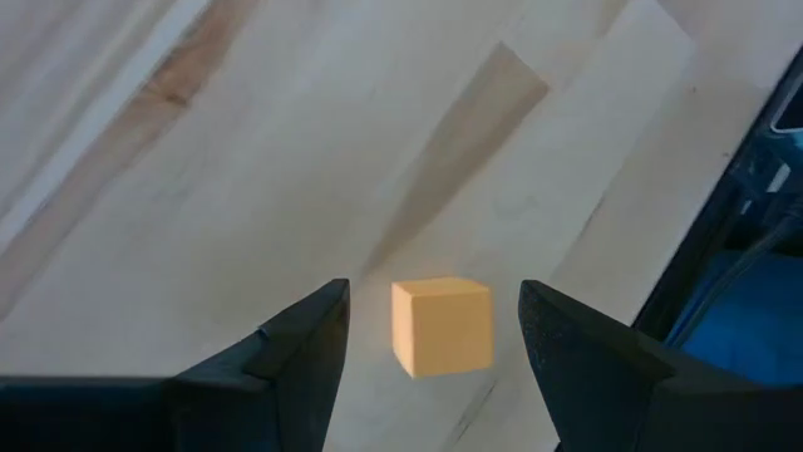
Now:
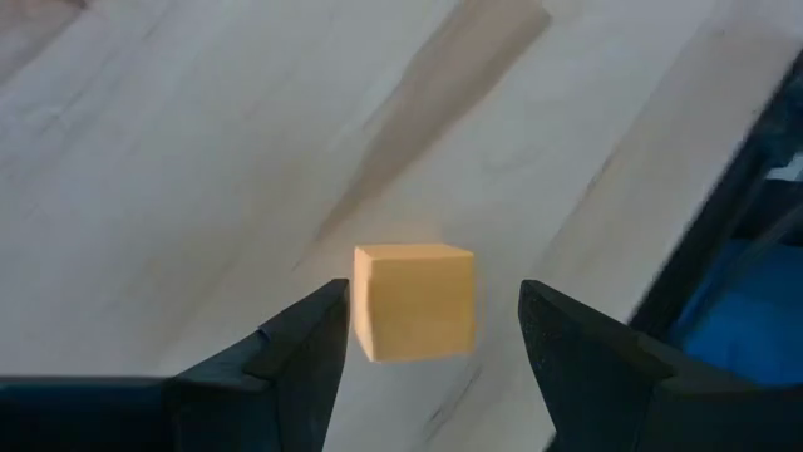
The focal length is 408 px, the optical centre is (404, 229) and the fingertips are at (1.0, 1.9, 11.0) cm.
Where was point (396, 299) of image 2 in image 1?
[429, 326]
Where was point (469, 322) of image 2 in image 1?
[487, 344]
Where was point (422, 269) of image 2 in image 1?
[450, 303]
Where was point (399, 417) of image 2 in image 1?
[430, 423]
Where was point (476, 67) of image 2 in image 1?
[488, 130]
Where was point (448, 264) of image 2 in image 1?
[470, 297]
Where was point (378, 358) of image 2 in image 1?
[416, 375]
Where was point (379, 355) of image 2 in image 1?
[417, 372]
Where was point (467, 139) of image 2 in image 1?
[482, 190]
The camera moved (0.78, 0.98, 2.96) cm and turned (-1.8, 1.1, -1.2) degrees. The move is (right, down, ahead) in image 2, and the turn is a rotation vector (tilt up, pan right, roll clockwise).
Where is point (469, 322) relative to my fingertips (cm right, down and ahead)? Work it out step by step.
Same point in image 1: (487, 344)
Lens distortion: small
With the camera's turn undone = (487, 344) rotated by (1.8, -1.1, 1.2) degrees = (476, 331)
Disparity in y = 331 - 322 = 9 px, too small to triangulate
Estimated depth ~ 11.3 cm
Right of the camera = (x - centre x) * depth / focal length = (469 - 404) * 11.3 / 408 = 1.8 cm
Down from the camera = (y - centre y) * depth / focal length = (322 - 229) * 11.3 / 408 = 2.6 cm
Offset = (right, down, depth) - fingertips = (1.8, 2.6, 11.3) - (1.0, 1.9, 11.0) = (0.8, 0.7, 0.3) cm
Between the fingers? yes
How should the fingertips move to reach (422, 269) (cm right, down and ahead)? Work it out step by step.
Same point in image 1: (450, 303)
Lens distortion: small
With the camera's turn undone = (450, 303) rotated by (1.8, -1.1, 1.2) degrees = (440, 291)
Disparity in y = 291 - 269 = 22 px
Pixels from centre = 291 - 229 = 62 px
Depth = (focal length * move down - pixels from centre * move ahead) / disparity = (408 * 0.98 - 62 * 2.96) / 22 = (399.84 - 183.52) / 22 = 216.32 / 22 = 9.8 cm
Right of the camera = (x - centre x) * depth / focal length = (422 - 404) * 9.8 / 408 = 0.4 cm
Down from the camera = (y - centre y) * depth / focal length = (269 - 229) * 9.8 / 408 = 1.0 cm
Offset = (right, down, depth) - fingertips = (0.4, 1.0, 9.8) - (1.0, 1.9, 11.0) = (-0.6, -0.9, -1.2) cm
Between the fingers? maybe
